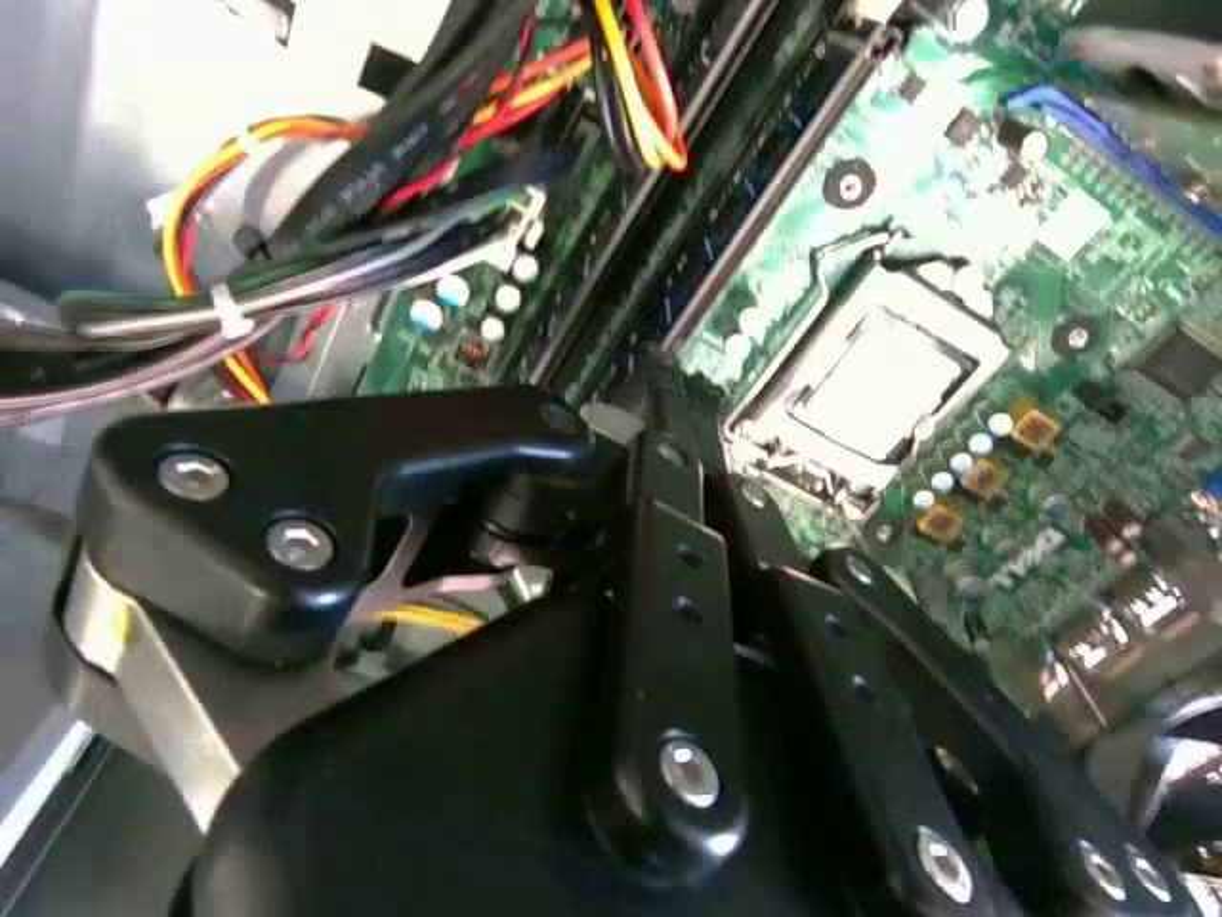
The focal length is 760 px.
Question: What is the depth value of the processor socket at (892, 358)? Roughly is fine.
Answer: 19 cm

